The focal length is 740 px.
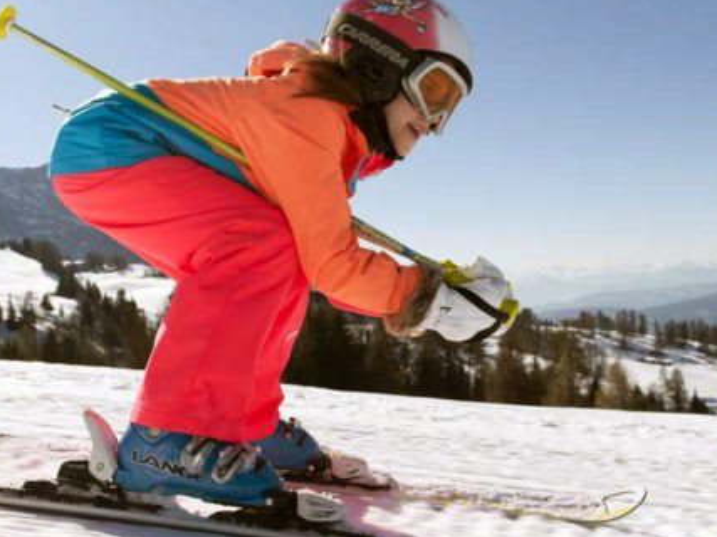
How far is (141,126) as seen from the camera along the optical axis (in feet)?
9.29

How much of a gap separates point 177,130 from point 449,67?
1.08 meters

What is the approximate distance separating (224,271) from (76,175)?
77cm

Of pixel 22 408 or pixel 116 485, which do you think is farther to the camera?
pixel 22 408

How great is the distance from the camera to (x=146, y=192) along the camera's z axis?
2768mm

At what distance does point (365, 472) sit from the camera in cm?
342

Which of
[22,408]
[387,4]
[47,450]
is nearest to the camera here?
[387,4]

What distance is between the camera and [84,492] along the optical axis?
257 cm

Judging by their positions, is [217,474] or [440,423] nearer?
[217,474]

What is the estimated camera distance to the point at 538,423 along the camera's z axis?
829cm

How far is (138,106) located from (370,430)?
394cm

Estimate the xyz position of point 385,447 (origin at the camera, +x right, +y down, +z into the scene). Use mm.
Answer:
(189, 1265, 5200)

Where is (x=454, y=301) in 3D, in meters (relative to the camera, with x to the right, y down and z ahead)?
(0.35, 0.12, 2.70)

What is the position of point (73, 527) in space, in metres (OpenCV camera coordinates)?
(-0.92, 0.83, 2.36)

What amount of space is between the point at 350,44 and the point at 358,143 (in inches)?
15.3

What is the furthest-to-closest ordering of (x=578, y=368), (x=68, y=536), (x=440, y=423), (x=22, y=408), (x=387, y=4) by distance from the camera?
(x=578, y=368)
(x=440, y=423)
(x=22, y=408)
(x=387, y=4)
(x=68, y=536)

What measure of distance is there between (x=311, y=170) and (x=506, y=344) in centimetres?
5885

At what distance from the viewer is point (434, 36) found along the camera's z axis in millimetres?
2881

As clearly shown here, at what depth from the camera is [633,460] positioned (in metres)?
5.55

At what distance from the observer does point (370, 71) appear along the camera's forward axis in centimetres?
285

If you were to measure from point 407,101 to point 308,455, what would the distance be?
5.48 ft

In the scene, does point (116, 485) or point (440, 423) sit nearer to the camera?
point (116, 485)

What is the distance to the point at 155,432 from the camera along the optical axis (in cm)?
247
